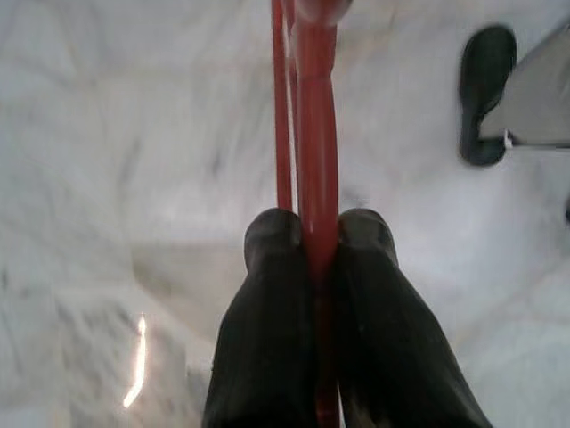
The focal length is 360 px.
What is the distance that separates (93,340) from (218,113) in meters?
0.555

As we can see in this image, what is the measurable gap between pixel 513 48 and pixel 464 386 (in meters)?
0.559

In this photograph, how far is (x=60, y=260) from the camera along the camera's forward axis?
2.466ft

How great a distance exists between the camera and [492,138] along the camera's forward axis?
0.509 metres

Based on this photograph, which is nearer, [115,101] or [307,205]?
[307,205]

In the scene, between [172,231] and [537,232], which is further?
[172,231]

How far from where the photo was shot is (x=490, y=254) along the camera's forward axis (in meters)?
0.558

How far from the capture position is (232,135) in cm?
60.6

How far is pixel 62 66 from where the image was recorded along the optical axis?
2.159ft

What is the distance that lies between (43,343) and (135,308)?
0.294m

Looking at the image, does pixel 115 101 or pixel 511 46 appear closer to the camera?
pixel 511 46

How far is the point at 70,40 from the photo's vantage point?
0.630 m

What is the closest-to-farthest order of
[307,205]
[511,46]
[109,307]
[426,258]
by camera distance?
[307,205]
[511,46]
[426,258]
[109,307]

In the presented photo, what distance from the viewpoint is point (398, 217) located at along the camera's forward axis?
1.861ft

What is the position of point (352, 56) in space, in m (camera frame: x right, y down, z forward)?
(0.102, -0.242, 0.534)

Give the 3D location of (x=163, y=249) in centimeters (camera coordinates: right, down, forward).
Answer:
(-22.5, 5.8, 66.6)

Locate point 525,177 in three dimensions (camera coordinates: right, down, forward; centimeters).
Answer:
(35.5, -6.0, 52.3)

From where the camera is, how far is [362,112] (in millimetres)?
555

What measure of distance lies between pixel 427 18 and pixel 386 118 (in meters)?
0.142

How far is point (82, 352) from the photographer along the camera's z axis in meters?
0.785

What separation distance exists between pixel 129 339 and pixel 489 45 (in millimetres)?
812

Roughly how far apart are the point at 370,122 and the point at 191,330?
1.653 ft

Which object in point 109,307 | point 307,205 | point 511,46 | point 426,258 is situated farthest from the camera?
point 109,307
